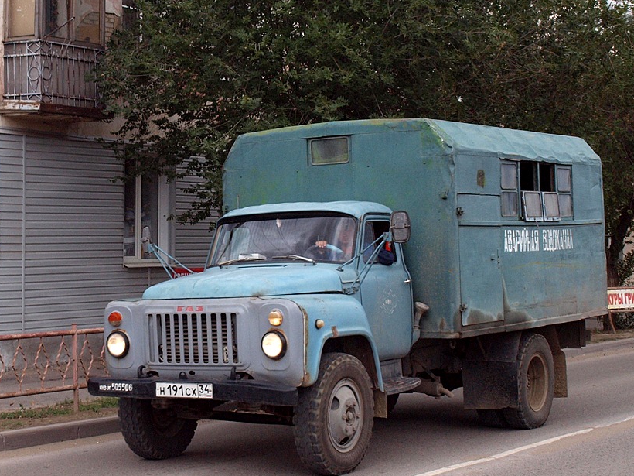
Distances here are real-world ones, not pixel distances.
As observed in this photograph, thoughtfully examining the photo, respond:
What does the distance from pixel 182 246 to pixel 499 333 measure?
9406mm

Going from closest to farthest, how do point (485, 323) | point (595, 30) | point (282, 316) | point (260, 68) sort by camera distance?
point (282, 316)
point (485, 323)
point (260, 68)
point (595, 30)

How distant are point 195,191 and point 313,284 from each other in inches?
359

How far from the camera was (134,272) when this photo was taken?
1753 cm

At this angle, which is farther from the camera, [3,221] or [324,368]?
[3,221]

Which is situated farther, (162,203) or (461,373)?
(162,203)

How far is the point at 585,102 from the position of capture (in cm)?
1670

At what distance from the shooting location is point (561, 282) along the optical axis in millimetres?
11050

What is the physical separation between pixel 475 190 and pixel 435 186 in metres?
0.59

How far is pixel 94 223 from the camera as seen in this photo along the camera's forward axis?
16712 mm

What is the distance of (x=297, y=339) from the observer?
7.47m

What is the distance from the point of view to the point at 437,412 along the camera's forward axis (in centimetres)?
1174

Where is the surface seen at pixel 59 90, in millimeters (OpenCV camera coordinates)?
(-4021, -2310, 15236)

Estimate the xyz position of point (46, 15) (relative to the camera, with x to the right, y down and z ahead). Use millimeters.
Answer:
(-4305, -3525, 15469)

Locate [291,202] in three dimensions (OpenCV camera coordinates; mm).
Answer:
(-261, -359, 9848)

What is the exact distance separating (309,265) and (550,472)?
103 inches

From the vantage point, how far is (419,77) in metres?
14.8

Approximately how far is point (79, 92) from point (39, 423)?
22.5 ft

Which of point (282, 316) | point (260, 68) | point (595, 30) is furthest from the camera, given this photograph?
point (595, 30)

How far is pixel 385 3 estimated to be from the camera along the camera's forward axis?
14.4 metres

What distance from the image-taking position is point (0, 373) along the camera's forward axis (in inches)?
449

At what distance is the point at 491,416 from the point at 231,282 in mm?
3965

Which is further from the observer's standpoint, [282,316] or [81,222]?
[81,222]
